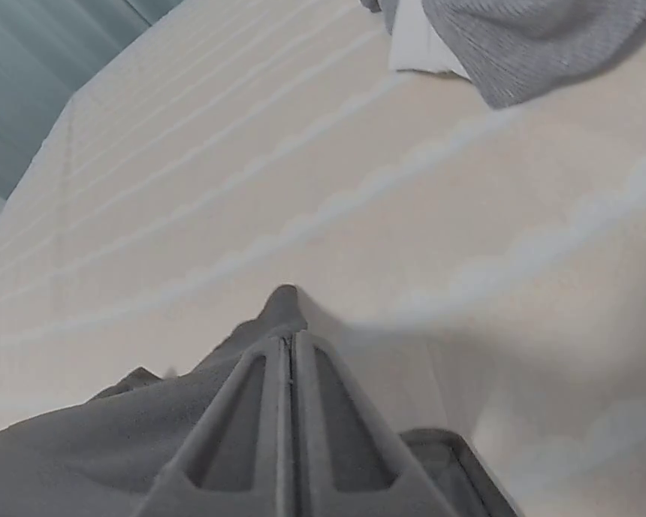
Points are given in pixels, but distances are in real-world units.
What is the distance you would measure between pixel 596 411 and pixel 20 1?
1842mm

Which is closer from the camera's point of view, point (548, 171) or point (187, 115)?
point (548, 171)

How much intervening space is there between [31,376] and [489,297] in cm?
41.4

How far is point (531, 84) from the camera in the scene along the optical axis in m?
0.17

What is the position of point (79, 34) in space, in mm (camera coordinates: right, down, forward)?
(-962, -825, 1162)

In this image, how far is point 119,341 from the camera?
0.28m

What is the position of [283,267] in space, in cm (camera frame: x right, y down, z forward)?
(-2.2, 0.6, 22.8)

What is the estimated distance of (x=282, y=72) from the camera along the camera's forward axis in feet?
1.12

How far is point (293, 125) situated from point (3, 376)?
440 mm

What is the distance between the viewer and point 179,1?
3.634ft

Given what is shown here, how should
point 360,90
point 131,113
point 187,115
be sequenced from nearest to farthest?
point 360,90 < point 187,115 < point 131,113

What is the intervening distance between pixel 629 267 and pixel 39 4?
177.2cm

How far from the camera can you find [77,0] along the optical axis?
105.1 cm

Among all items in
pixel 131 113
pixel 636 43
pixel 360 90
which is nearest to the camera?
pixel 636 43

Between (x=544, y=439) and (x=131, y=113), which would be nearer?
(x=544, y=439)

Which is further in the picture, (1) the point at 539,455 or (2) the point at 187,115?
(2) the point at 187,115

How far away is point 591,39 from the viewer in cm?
14.6

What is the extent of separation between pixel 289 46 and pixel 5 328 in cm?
51.9

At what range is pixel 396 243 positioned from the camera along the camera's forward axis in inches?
7.66

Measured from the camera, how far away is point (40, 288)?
43.0 centimetres

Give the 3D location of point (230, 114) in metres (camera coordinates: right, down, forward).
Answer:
(-0.090, -0.138, 0.357)

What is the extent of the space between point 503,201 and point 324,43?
24.3 centimetres

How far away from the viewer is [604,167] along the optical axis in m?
0.15
